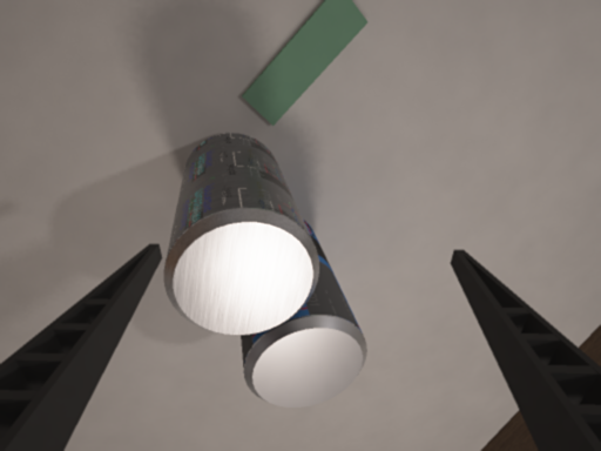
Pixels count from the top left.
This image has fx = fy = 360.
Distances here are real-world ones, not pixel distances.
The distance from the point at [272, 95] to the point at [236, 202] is 11 centimetres.
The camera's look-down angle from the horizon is 59 deg.
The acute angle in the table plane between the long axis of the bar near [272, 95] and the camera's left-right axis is 45 deg.
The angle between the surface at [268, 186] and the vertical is 0 deg.
